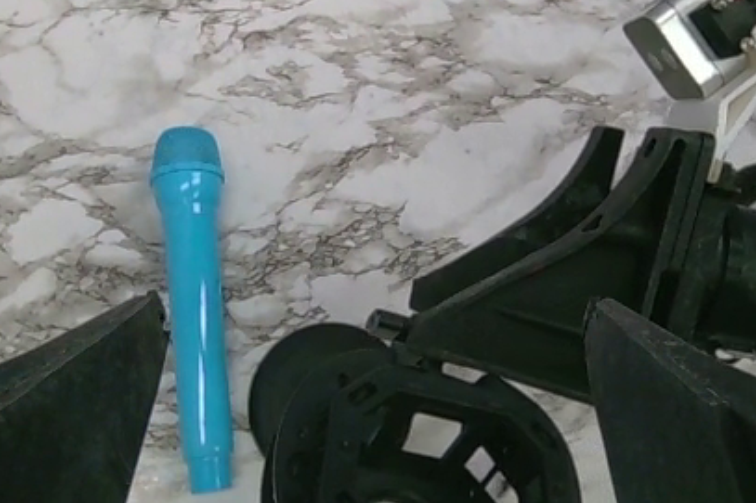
The gap between the jaw tips and the blue microphone at (x=186, y=162) is about 35.4 centimeters.
